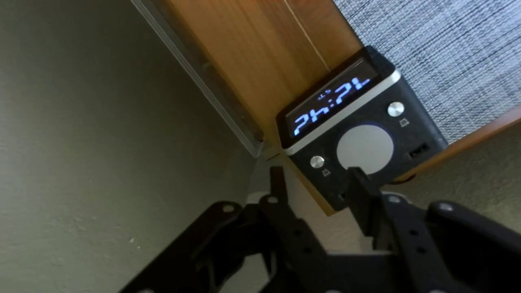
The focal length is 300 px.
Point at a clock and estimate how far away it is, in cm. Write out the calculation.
Position in the image: (357, 122)
Edges: (297, 170), (413, 91)
Size in the image = √((413 − 297)² + (170 − 91)²) = 140 px
Actual size ≈ 9.7 cm
Depth = focal length × actual size ÷ size in the image = 300 × 9.7 ÷ 140 = 20.8 cm
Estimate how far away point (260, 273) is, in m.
0.458
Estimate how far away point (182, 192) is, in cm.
53.4
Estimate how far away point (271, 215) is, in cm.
11.3
